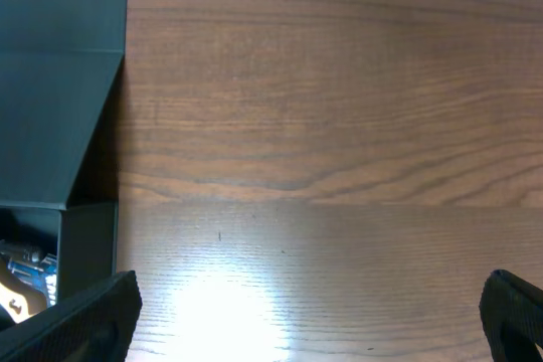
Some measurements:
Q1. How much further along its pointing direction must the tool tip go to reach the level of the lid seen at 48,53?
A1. roughly 31.5cm

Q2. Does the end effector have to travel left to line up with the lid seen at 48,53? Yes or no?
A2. yes

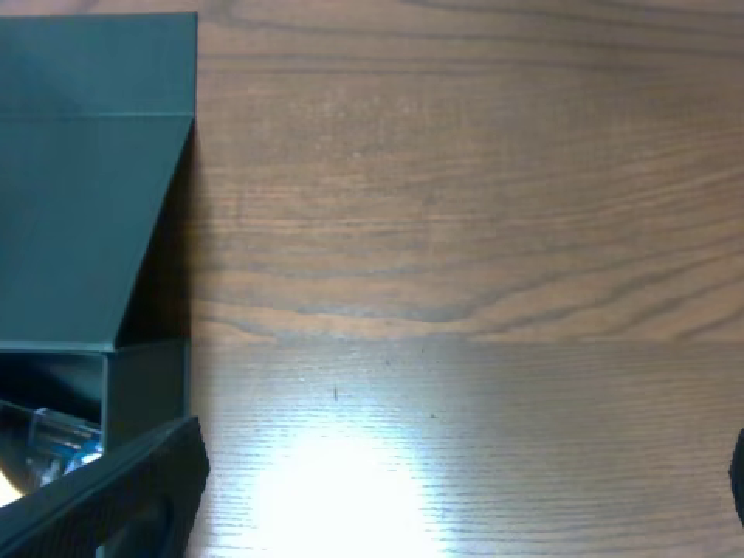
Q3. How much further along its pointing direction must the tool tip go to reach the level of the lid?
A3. roughly 33.4cm

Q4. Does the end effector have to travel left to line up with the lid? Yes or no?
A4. yes

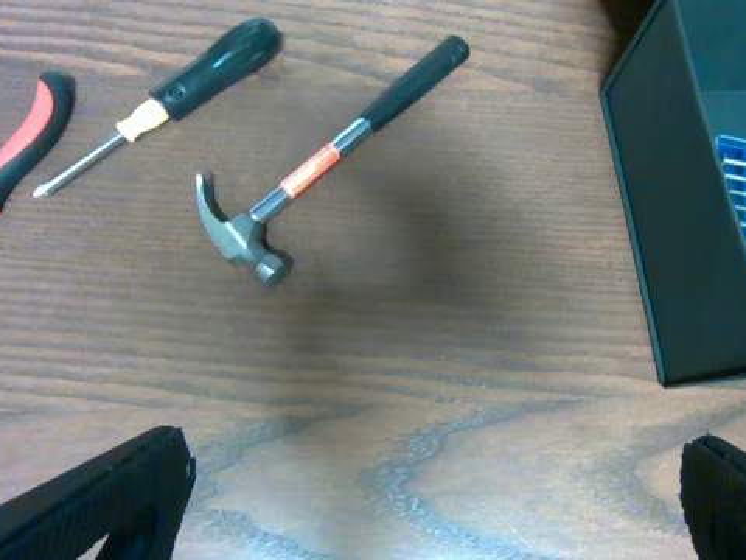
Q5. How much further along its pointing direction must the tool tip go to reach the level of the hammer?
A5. roughly 15.8cm

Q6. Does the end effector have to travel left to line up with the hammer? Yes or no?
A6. yes

